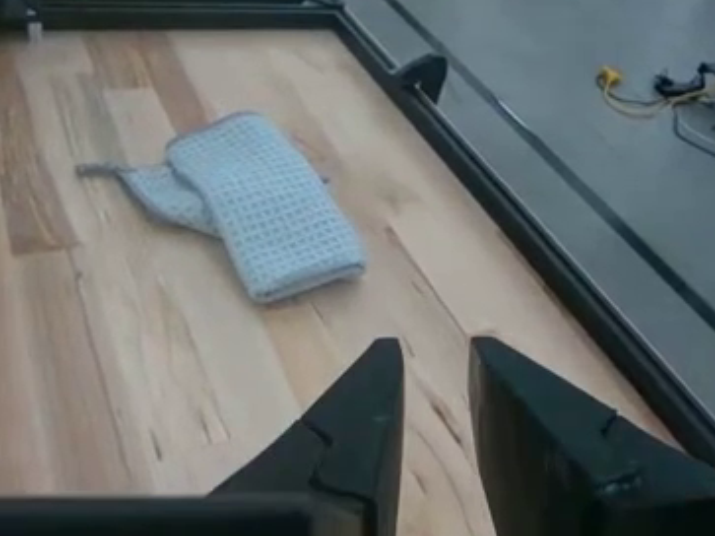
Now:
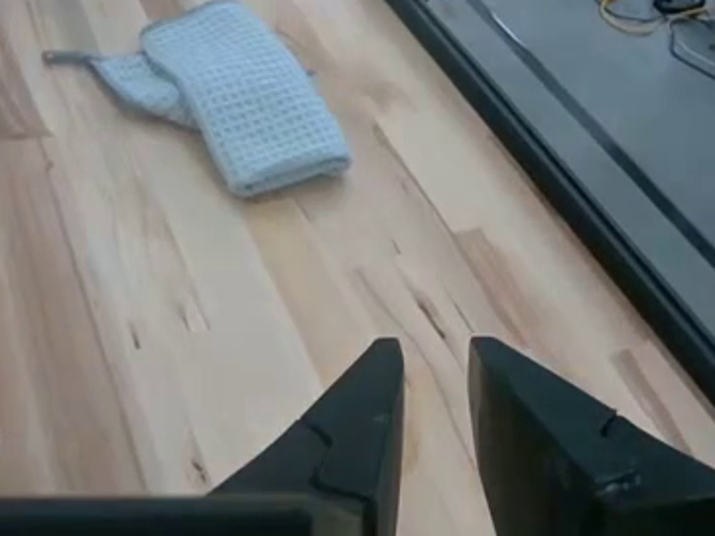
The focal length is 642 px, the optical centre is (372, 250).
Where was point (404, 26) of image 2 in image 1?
[415, 129]
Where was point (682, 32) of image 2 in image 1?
[685, 114]
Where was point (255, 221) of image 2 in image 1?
[274, 327]
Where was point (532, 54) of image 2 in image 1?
[539, 138]
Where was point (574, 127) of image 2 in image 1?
[582, 208]
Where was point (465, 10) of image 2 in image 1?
[473, 99]
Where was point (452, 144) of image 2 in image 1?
[462, 245]
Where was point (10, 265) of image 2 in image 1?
[39, 376]
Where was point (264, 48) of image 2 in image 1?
[283, 159]
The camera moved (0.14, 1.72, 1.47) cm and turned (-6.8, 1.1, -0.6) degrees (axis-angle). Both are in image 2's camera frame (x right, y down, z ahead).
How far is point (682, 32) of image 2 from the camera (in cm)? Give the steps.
In image 1: (685, 114)
Lens distortion: small
Without the rotation = (685, 114) rotated by (6.8, -1.1, 0.6) degrees = (682, 37)
Shift in y = 37 - 32 = 5 px, too small to triangulate
Depth by eye ≈ 286.5 cm
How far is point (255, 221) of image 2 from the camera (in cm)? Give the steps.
In image 1: (274, 327)
Lens distortion: small
Without the rotation = (274, 327) rotated by (6.8, -1.1, 0.6) degrees = (262, 249)
Shift in y = 249 - 221 = 28 px
Pixels from centre = 249 - 250 = -1 px
Depth = (focal length * move down - pixels from centre * move ahead) / shift = (642 * 1.72 - (-1) * 1.47) / 28 = (1104.24 - (-1.47)) / 28 = 1105.71 / 28 = 39.5 cm
